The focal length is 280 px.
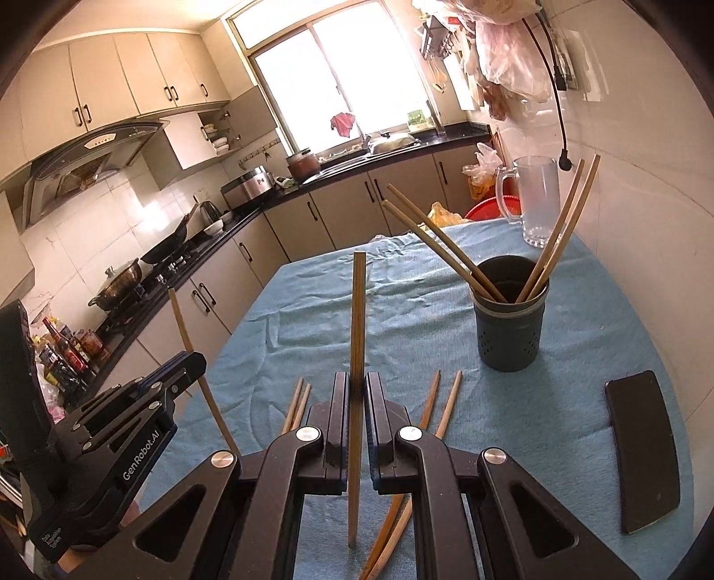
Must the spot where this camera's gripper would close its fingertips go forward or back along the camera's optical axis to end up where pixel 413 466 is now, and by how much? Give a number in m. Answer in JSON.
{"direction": "back", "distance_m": 0.059}

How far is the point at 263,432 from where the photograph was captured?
1.034 ft

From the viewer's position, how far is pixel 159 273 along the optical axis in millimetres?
1159

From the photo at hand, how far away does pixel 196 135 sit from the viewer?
1.370 meters

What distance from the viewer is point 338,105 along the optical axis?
1633 mm

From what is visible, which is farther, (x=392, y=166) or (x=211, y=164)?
(x=211, y=164)

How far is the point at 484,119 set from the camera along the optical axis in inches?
41.54

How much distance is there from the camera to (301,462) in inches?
2.77

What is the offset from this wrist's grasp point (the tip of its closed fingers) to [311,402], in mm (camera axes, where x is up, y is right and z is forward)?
(-83, -53, 204)

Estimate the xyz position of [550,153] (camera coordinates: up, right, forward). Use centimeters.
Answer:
(44.6, 57.0, 53.6)

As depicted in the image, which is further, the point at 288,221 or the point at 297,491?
the point at 288,221

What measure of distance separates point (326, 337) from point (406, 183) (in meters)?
1.227

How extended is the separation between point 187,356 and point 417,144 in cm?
158.2

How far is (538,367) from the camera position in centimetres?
24.4

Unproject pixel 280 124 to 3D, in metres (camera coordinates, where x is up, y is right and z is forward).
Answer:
(1.463, -0.563, 1.765)

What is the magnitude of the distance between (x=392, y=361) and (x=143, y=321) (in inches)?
39.12

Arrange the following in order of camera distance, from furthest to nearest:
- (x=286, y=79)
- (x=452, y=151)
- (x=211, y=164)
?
1. (x=211, y=164)
2. (x=286, y=79)
3. (x=452, y=151)

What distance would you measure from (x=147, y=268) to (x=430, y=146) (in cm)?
169.8

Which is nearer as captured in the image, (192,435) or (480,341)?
(480,341)

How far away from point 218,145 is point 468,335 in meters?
2.216

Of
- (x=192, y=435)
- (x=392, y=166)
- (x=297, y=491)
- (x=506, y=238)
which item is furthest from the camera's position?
(x=392, y=166)

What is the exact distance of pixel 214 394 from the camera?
1.343 feet

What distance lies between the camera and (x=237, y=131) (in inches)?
69.10

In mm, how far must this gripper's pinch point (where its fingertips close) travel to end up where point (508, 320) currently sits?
163

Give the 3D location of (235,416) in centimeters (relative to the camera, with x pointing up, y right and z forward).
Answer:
(-15.8, -17.1, 35.5)

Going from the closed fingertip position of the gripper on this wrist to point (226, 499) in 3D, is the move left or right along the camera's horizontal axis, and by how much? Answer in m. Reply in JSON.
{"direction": "left", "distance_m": 0.034}

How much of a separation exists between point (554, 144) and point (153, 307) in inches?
57.92
